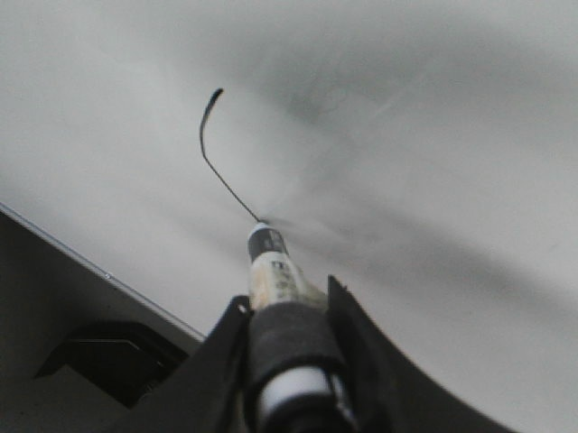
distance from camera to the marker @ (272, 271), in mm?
128 mm
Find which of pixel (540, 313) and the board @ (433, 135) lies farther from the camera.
pixel (540, 313)
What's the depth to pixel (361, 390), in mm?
71 mm
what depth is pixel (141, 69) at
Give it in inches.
6.9 in
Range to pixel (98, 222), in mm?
318 mm
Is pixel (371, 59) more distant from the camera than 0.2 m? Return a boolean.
false
